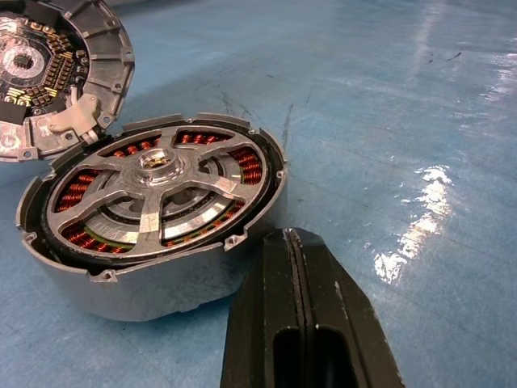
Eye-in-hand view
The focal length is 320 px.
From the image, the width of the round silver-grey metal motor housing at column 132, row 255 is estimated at 8 centimeters.
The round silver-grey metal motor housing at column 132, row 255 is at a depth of 9 centimeters.
